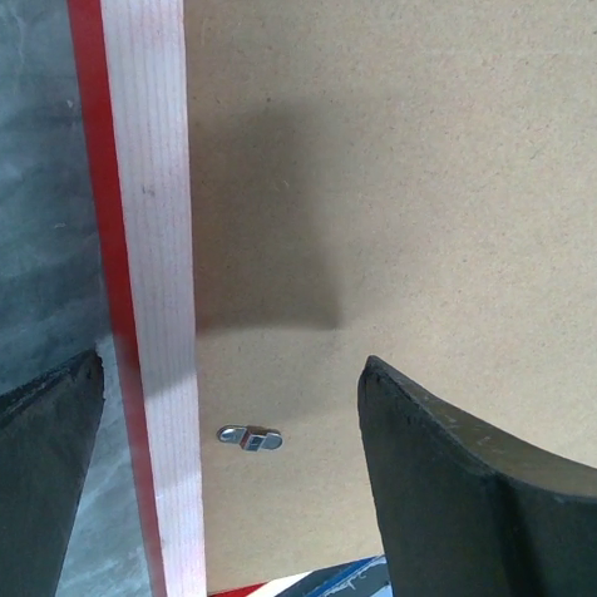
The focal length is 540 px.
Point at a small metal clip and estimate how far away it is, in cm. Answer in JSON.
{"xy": [247, 437], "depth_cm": 18.6}
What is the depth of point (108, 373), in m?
0.157
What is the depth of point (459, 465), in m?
0.077
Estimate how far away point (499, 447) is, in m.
0.085
